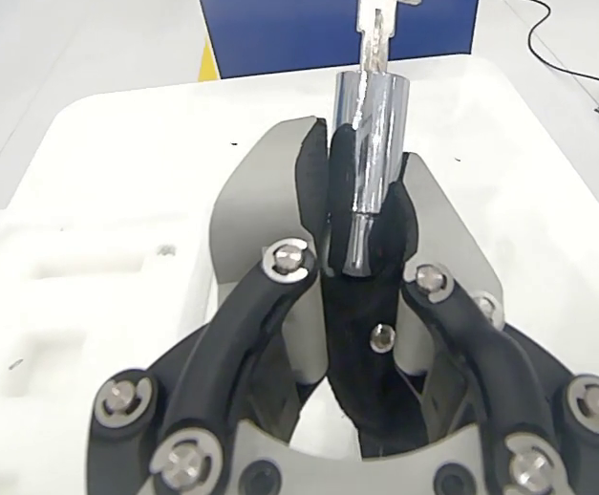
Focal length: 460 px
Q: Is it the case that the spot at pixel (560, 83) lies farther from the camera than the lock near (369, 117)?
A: yes
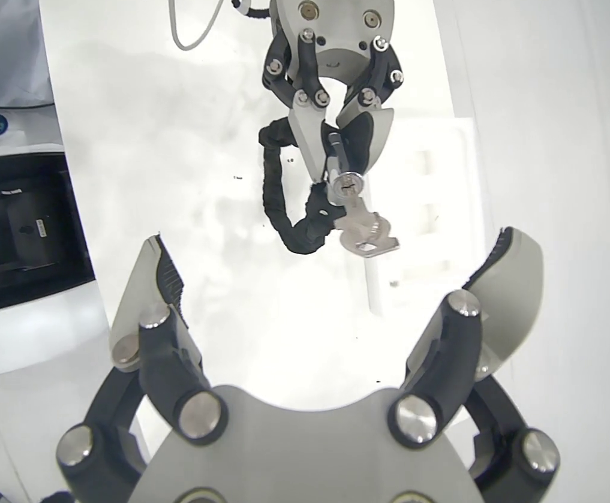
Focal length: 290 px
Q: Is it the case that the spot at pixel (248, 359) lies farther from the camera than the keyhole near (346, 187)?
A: yes
